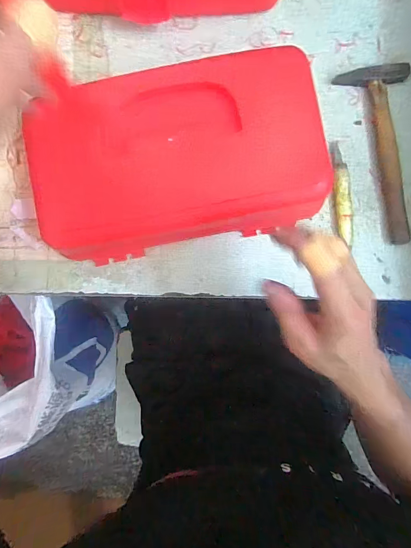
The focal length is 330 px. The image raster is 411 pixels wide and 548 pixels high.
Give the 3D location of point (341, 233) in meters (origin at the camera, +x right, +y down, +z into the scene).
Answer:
(0.178, -0.053, 0.426)

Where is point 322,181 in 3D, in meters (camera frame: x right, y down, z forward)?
(0.129, -0.102, 0.359)

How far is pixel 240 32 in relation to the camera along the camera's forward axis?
0.43 m

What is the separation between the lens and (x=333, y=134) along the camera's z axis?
0.43 metres

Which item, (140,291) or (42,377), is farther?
(42,377)

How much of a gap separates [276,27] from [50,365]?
587 mm

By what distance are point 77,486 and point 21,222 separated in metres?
1.06

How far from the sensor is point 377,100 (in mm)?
417

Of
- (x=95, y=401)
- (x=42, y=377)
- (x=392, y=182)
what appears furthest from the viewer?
(x=95, y=401)

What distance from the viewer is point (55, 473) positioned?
111.6cm

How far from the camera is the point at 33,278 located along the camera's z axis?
447 millimetres

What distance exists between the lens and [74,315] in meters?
0.82

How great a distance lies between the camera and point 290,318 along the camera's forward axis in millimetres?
255

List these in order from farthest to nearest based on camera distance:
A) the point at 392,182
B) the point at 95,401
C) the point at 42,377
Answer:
the point at 95,401 > the point at 42,377 > the point at 392,182

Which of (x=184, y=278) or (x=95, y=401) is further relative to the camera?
(x=95, y=401)

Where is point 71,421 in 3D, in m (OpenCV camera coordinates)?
(-0.473, 0.524, 1.156)

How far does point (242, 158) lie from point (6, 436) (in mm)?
557

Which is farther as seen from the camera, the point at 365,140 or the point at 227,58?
the point at 365,140

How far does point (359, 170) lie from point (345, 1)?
225 millimetres

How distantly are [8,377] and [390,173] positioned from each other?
0.98 meters

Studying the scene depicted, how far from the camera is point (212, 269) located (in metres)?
0.43

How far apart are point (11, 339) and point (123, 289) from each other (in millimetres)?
633

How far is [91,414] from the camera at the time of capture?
1169 mm
